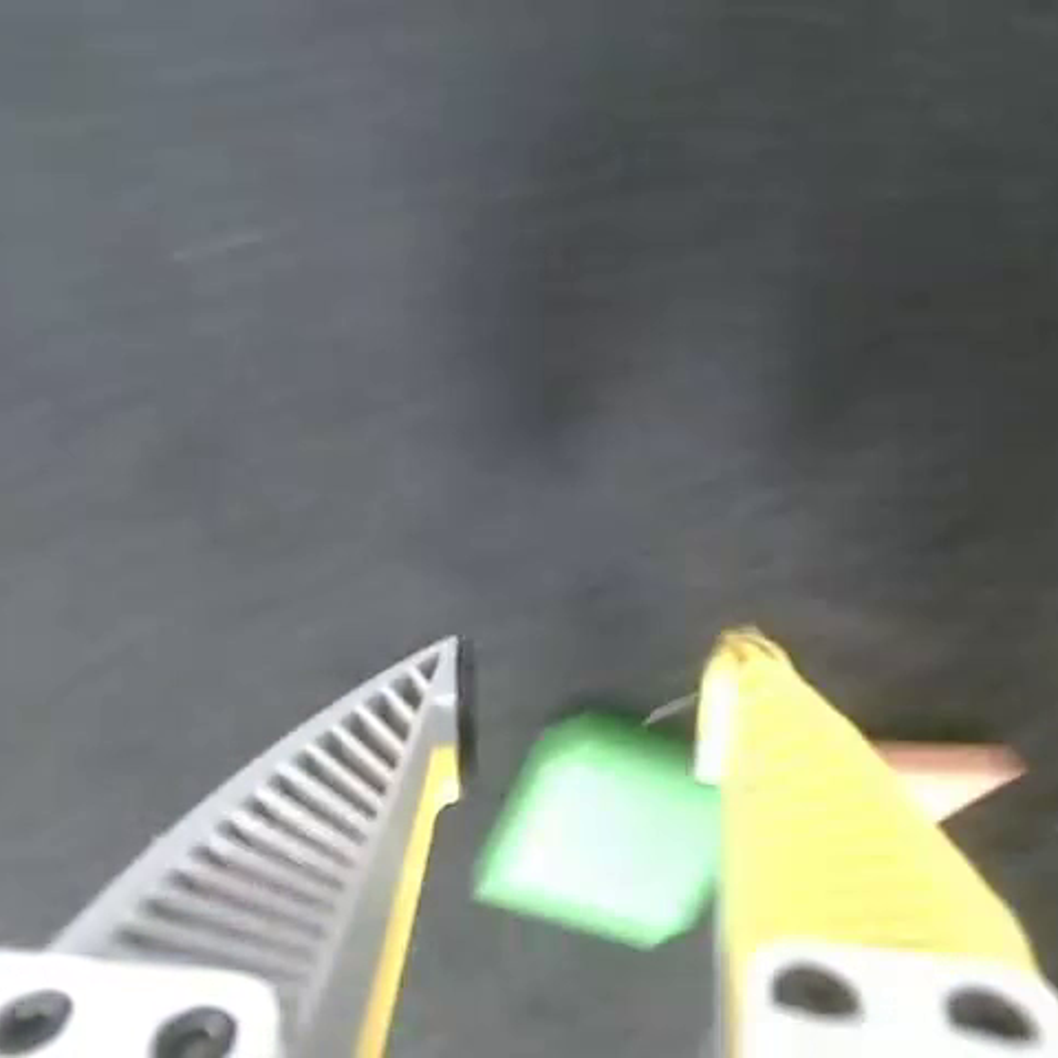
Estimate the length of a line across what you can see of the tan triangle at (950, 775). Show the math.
Actual size ≈ 1.2 cm
Opposite edges: (949, 817), (951, 744)
Size in the image = √((951 - 949)² + (817 - 744)²) = 73 px
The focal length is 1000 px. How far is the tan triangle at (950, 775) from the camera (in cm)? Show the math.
Distance = focal length · actual size / size in the image = 1000 · 1.2 / 73 = 16.4 cm
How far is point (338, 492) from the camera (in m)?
0.14
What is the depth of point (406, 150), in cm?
12.8
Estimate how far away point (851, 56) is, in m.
0.12
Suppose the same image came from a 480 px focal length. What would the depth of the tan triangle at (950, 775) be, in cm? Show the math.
Distance = focal length · actual size / size in the image = 480 · 1.2 / 73 = 7.9 cm
